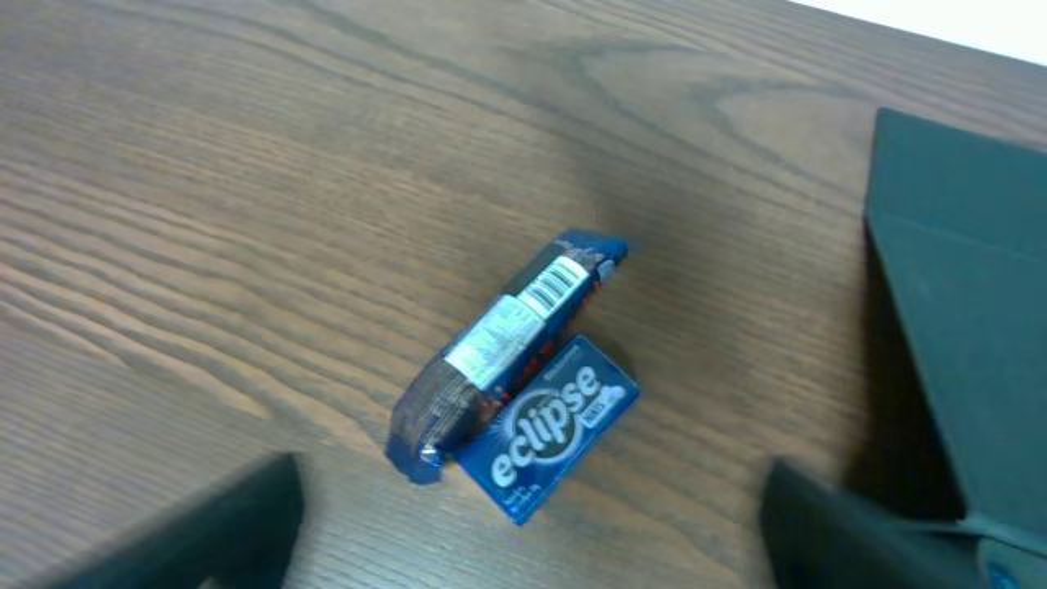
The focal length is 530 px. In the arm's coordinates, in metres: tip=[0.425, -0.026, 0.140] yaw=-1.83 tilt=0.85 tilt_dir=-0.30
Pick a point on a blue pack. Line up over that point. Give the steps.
Blue pack: pixel (543, 432)
Going straight down, the gripper lands at: (510, 500)
Gap right in the image ≈ 0.013 m
Gap up in the image ≈ 0.026 m
Image right, in the arm's axes = (cos(yaw), sin(yaw)) = (cos(-1.83), sin(-1.83)) = (-0.256, -0.967)
Image up, in the arm's axes = (-sin(yaw), cos(yaw)) = (0.967, -0.256)
Move = gap right × image right + gap up × image up = 0.013 × (-0.256, -0.967) + 0.026 × (0.967, -0.256) = (0.022, -0.019) m
New position = tip + move = (0.425, -0.026) + (0.022, -0.019) = (0.447, -0.045) m
Distance to move = √(0.022² + (-0.019)²) = 0.029 m
Lined up before moving (within 0.02 m)? 0.029 ≥ 0.02, so no
